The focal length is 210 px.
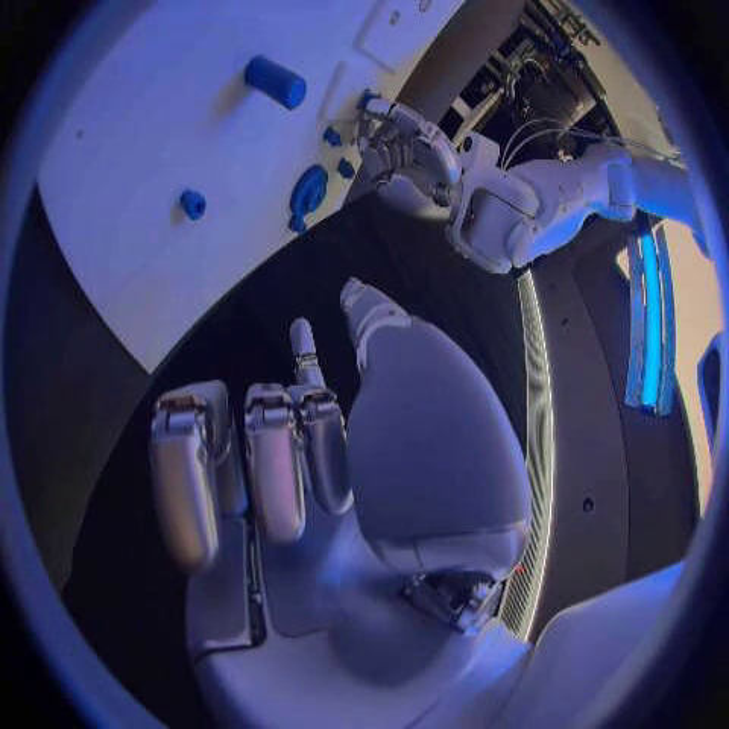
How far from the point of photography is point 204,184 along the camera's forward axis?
0.10 meters

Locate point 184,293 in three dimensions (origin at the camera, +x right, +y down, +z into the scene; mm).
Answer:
(-162, -53, 146)

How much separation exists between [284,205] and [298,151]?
0.06m

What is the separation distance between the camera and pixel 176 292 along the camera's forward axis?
0.443 ft

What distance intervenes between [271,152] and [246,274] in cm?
13.7

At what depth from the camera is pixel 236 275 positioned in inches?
8.45

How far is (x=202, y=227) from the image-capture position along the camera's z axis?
0.395 ft

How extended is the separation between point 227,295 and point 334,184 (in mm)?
213

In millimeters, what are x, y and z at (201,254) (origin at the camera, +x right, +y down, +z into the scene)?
(-137, -78, 139)

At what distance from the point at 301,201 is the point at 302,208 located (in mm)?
13

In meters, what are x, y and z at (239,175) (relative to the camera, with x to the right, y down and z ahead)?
(-0.094, -0.120, 0.120)

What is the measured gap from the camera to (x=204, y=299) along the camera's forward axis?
7.20 inches

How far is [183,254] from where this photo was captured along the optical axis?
0.385ft

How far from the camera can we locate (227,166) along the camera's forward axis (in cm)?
10.2

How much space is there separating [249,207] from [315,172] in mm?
89

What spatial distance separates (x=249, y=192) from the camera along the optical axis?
0.14 m

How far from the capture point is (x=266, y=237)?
223 mm

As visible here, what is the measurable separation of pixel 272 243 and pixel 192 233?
0.470 feet
